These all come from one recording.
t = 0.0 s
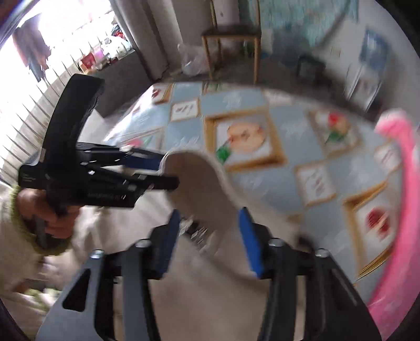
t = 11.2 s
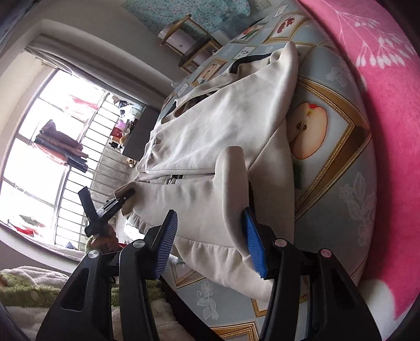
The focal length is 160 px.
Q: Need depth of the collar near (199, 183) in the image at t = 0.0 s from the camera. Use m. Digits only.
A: 0.196
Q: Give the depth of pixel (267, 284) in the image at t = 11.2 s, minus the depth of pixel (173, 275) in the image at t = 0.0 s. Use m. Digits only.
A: -0.084
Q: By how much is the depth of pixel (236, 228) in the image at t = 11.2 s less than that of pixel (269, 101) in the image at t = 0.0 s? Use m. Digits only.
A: 0.183
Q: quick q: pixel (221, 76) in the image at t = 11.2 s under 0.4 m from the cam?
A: yes
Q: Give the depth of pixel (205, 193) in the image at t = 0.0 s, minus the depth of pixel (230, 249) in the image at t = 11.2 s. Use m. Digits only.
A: 0.050
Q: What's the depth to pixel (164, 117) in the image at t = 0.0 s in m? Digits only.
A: 0.327
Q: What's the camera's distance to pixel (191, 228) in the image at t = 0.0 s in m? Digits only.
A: 0.210
